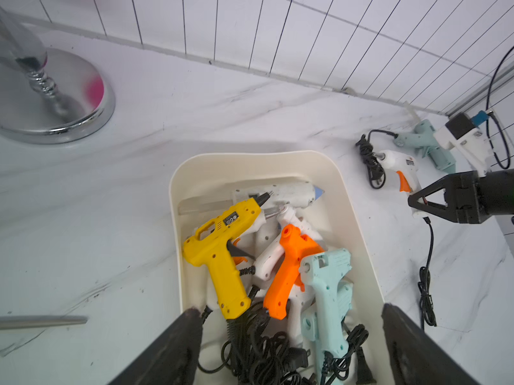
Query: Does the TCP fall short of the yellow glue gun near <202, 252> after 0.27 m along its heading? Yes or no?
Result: no
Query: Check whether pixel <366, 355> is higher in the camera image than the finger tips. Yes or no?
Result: No.
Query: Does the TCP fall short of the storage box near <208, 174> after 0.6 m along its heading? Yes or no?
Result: no
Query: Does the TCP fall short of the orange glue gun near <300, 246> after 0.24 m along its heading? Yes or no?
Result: no
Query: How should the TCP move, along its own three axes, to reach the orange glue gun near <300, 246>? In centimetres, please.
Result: The fingertips will meet the orange glue gun near <300, 246> after a gripper-frame move of 2.1 cm to the right, 10.7 cm down and 17.0 cm forward.
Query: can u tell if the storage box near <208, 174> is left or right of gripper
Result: From what I can see, left.
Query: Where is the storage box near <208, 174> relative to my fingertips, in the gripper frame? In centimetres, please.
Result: In the end effector's frame, the offset from the fingertips to the storage box near <208, 174> is 11.8 cm to the left, 3.9 cm down and 24.7 cm forward.
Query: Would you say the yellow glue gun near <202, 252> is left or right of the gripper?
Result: Hmm, left.
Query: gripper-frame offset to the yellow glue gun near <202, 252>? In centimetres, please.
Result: The hand-frame displacement from the fingertips to the yellow glue gun near <202, 252> is 10.2 cm to the left, 9.2 cm down and 14.4 cm forward.
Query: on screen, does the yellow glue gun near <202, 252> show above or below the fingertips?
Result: The yellow glue gun near <202, 252> appears above the fingertips in the shot.
